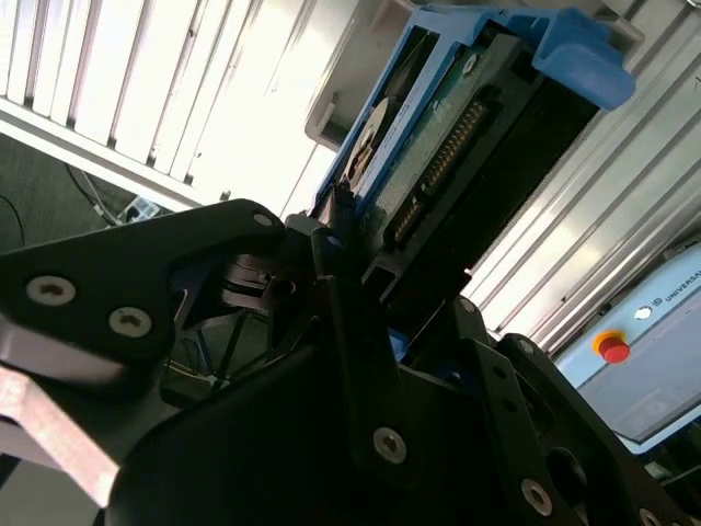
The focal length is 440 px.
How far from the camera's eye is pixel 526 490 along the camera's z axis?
0.228 ft

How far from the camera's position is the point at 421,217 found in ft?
0.36

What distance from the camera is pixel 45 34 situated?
1.247 feet

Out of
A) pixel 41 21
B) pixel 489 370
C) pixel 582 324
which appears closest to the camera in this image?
pixel 489 370

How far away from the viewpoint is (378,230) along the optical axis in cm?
12.4

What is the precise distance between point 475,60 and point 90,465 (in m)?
0.12

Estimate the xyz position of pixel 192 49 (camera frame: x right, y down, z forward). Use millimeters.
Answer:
(-139, -188, 385)

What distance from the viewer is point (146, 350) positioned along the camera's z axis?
0.07 meters

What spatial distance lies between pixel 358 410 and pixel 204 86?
40.4 centimetres

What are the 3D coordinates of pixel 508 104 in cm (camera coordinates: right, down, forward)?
(3.6, -3.5, 9.7)

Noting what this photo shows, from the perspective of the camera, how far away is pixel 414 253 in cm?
11.4

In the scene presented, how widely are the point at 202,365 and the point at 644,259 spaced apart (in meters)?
1.48

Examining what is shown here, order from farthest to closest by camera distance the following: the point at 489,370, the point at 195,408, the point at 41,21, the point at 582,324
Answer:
the point at 582,324
the point at 41,21
the point at 489,370
the point at 195,408

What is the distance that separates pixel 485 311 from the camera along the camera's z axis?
52.3 centimetres

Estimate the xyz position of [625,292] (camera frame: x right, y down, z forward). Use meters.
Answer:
(0.313, 0.035, 0.486)

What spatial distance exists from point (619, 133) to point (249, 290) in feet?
1.43

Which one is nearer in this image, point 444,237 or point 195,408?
point 195,408

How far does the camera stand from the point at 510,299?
20.27 inches

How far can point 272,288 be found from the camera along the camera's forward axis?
0.367 feet

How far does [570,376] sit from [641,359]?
0.08 m

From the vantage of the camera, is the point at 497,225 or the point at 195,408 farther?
the point at 497,225

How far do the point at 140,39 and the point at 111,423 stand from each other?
41.5 centimetres

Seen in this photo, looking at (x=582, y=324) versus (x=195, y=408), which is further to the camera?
(x=582, y=324)
